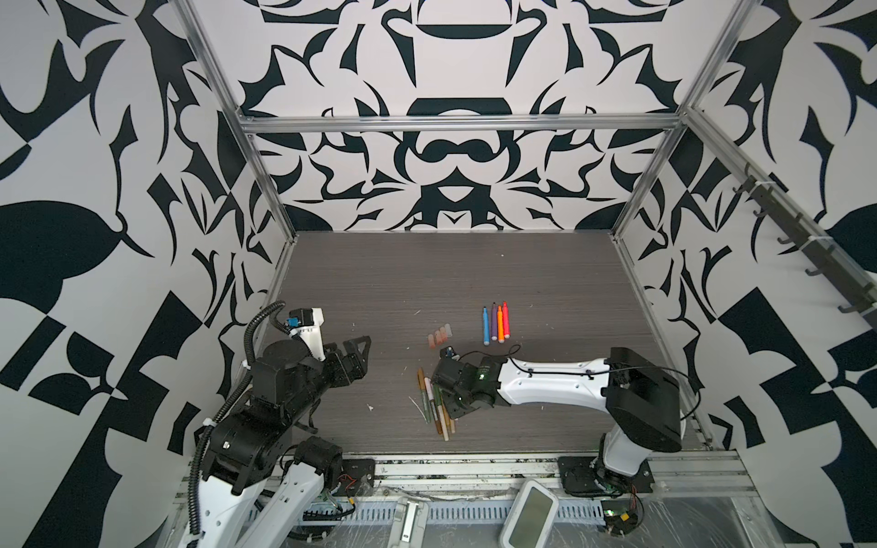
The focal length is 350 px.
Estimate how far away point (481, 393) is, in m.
0.600
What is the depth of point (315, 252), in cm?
122.5
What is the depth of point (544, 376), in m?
0.533
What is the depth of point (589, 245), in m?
1.221
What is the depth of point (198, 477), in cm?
42.1
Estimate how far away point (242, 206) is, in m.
0.995
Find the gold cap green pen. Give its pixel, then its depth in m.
(428, 416), 0.832 m
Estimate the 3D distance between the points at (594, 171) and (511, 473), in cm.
88.8
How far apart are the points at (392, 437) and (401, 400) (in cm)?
8.7
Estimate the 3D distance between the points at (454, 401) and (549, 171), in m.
0.754
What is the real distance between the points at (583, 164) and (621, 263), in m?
0.367
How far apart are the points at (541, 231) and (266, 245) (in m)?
0.935
